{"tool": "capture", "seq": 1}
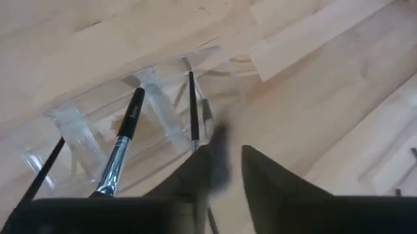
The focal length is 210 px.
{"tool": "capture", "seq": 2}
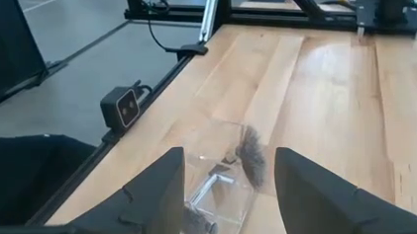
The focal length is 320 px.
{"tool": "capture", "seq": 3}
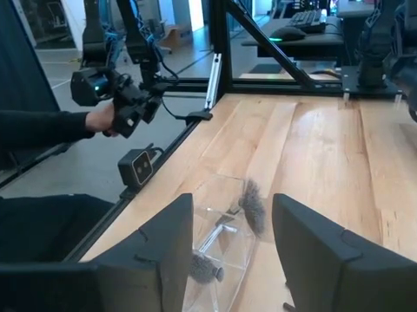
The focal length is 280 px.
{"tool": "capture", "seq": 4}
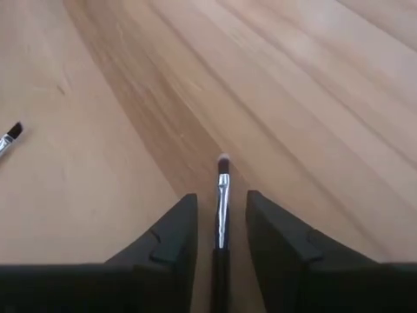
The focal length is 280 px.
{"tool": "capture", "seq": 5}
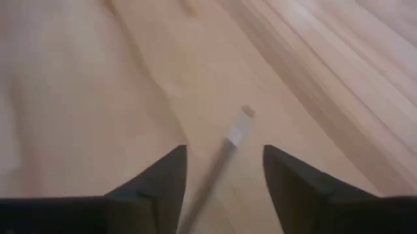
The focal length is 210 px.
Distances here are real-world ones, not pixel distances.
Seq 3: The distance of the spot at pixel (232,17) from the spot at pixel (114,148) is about 1.791 meters.
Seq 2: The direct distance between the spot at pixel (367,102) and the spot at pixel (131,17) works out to 0.640 meters.
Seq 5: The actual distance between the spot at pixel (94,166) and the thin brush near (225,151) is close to 0.115 meters.
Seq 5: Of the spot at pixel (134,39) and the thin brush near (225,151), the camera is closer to the thin brush near (225,151).
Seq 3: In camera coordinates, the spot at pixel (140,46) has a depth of 0.769 meters.
